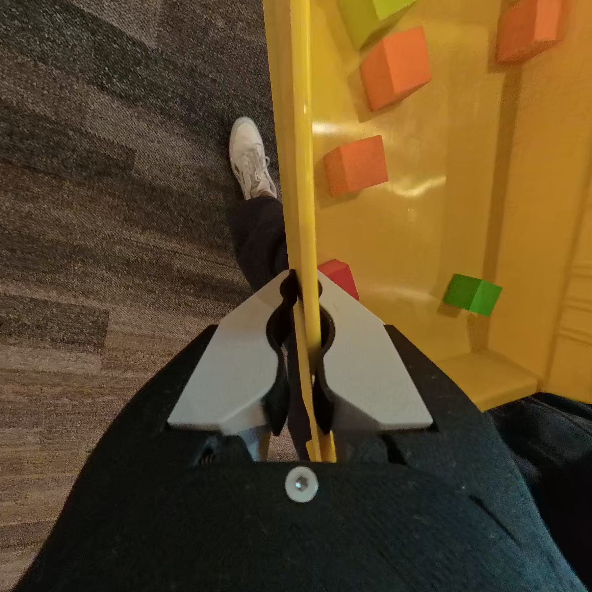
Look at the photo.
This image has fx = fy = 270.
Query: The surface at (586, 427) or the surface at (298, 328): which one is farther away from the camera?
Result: The surface at (586, 427)
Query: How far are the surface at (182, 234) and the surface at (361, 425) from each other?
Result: About 37.3 inches
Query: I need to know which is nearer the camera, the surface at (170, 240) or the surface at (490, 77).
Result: The surface at (490, 77)
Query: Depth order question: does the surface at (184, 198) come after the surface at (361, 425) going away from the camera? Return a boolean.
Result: True
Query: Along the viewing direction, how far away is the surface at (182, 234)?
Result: About 35.5 inches
